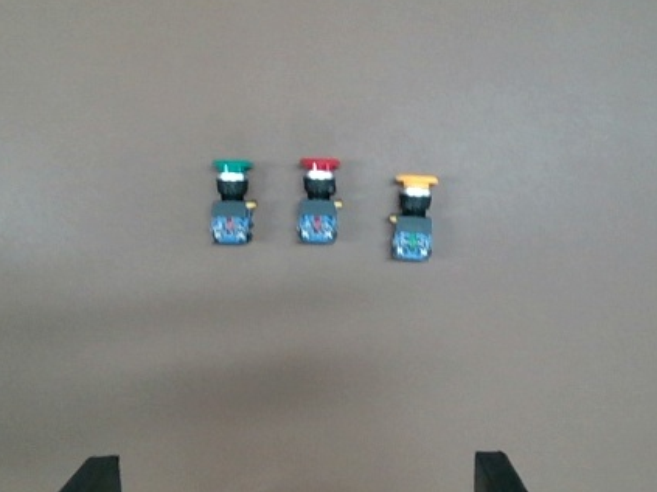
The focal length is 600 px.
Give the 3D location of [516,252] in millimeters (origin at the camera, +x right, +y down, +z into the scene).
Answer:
(176, 6, 562)

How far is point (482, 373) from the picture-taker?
22.48 inches

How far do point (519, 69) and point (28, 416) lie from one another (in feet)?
1.945

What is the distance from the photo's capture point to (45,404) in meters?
0.612

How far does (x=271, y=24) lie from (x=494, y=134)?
0.771 ft

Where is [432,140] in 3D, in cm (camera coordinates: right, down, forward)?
(9.8, -9.9, 56.3)

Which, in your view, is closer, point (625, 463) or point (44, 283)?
point (625, 463)

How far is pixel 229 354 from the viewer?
0.592 m

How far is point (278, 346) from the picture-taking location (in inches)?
23.12

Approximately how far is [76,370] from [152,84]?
0.295m

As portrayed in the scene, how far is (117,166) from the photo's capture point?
592mm

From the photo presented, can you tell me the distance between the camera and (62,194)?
0.598 meters

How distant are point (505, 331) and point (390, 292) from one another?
11.5cm

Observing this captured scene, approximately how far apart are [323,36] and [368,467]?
0.418 metres

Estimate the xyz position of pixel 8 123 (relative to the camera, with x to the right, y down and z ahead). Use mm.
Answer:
(-318, -122, 599)

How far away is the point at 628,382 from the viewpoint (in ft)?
1.834

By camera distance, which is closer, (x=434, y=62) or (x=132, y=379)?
(x=434, y=62)

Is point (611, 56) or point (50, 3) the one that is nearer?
point (611, 56)

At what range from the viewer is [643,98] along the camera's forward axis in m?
0.543

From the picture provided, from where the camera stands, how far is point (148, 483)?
607 millimetres

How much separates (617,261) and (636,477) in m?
0.208
